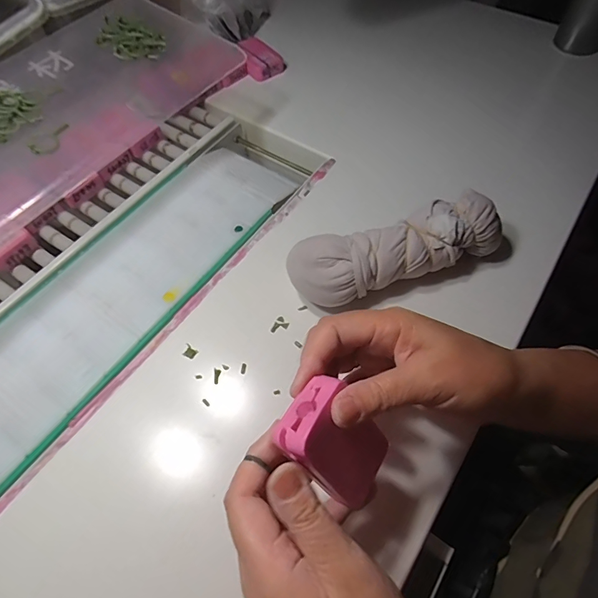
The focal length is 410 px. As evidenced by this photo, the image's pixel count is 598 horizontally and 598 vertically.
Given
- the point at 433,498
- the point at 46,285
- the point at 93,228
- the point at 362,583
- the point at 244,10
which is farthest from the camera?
the point at 244,10

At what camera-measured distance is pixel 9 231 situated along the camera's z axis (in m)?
0.387

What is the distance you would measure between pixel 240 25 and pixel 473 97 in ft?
1.784

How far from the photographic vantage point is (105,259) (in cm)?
39.0

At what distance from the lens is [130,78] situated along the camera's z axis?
0.384 m

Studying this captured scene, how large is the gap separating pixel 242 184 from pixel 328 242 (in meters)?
0.154

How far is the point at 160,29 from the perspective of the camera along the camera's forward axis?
0.412 m

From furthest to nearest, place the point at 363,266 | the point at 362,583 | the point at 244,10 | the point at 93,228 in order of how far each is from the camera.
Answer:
1. the point at 244,10
2. the point at 93,228
3. the point at 363,266
4. the point at 362,583

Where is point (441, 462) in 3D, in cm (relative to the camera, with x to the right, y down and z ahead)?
(10.6, 12.2, 30.3)

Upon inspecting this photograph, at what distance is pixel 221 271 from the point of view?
15.38 inches

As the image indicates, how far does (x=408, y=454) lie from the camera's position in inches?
12.08

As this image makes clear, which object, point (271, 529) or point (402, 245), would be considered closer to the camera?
point (271, 529)

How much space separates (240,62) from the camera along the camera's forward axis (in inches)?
16.45

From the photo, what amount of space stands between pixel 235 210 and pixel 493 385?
297 mm

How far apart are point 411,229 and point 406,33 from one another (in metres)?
0.631

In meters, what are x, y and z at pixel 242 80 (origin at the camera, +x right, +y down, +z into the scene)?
(-0.076, -0.292, 0.544)

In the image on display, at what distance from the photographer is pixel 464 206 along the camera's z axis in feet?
1.157

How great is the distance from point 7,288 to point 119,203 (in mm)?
137

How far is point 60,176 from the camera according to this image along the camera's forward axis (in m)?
0.430

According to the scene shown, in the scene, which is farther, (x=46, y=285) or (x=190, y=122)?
(x=190, y=122)

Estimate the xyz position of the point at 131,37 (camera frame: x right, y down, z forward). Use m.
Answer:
(-0.164, -0.256, 0.399)

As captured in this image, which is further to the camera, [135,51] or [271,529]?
[135,51]

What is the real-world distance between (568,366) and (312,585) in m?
0.202
